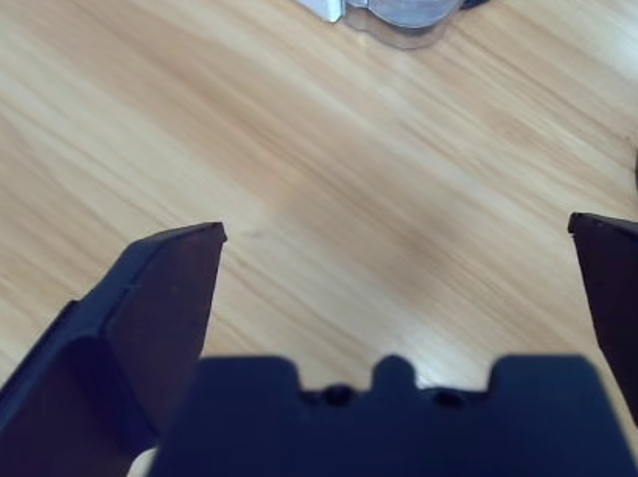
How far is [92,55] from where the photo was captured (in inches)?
13.61

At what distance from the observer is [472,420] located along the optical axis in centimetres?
4.6

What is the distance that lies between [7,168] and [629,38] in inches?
17.35

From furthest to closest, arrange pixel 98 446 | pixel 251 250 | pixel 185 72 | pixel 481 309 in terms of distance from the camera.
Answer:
pixel 185 72 > pixel 251 250 > pixel 481 309 > pixel 98 446

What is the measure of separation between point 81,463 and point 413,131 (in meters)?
0.281

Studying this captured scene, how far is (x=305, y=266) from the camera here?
305 millimetres

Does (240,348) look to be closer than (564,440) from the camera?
No

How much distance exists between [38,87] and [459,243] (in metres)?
0.303

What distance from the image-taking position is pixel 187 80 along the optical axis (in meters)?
0.336

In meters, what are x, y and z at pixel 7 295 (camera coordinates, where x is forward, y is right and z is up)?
(0.320, -0.193, -0.036)

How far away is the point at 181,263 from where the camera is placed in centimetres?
10.3

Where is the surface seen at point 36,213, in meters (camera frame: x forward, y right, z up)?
(0.328, -0.179, 0.016)

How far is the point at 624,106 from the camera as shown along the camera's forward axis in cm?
30.2

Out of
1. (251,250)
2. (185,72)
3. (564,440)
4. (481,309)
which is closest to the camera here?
(564,440)

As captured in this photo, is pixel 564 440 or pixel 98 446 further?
pixel 98 446

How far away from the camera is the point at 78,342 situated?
2.96 inches

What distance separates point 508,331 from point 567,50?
20.8 cm

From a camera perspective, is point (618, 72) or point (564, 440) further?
point (618, 72)

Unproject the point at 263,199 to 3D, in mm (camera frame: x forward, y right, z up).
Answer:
(315, -36, 26)

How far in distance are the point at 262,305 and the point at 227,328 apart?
2.5 cm

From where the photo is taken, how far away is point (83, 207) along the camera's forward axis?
12.83 inches

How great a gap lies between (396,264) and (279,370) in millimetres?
249

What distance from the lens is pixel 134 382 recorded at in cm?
8.4
